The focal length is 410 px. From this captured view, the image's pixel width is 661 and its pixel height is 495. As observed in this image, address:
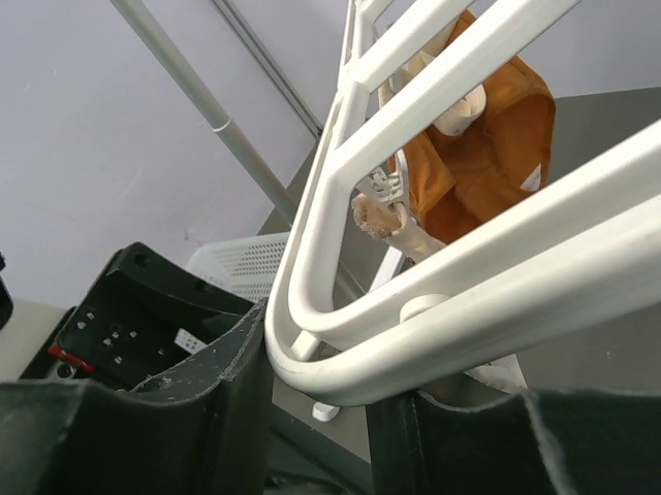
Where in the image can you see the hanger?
(465,310)

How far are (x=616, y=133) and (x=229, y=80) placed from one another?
2.662ft

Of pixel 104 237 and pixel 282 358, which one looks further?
pixel 104 237

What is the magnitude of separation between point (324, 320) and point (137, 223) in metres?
0.898

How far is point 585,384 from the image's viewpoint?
1.542ft

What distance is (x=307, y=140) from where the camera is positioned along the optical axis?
3.882 feet

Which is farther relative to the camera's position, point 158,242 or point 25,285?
point 158,242

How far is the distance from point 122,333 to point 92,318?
0.015m

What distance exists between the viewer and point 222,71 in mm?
963

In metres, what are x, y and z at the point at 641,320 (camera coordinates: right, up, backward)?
(0.371, -0.082, -0.476)

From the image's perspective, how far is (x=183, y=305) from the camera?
0.200m

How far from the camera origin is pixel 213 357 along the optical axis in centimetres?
9.1

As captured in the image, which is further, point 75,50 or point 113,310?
point 75,50

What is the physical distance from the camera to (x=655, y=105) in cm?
62.0

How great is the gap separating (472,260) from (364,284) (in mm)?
668

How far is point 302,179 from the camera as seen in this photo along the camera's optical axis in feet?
3.457

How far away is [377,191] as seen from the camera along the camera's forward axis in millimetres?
211

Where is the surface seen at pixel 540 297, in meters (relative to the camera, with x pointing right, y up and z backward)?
(0.032, -0.007, -0.061)
